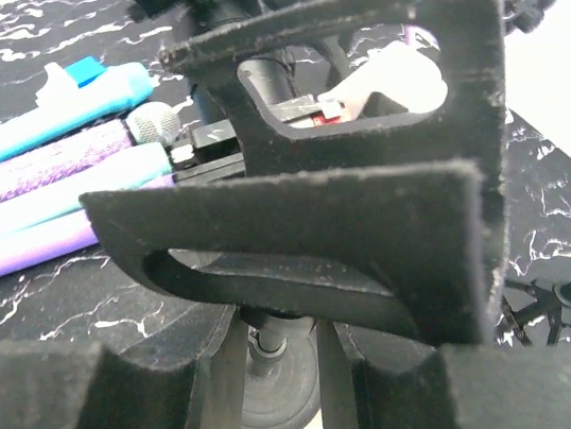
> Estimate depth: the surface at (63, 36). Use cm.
55.0 centimeters
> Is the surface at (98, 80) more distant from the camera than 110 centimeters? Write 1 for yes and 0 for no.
0
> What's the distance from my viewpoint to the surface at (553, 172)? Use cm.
52.6 centimeters
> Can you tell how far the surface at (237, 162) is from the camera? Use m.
0.208 meters
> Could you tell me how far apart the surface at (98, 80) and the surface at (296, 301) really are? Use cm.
47.8 centimeters
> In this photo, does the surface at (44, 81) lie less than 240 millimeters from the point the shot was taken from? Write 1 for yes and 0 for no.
0
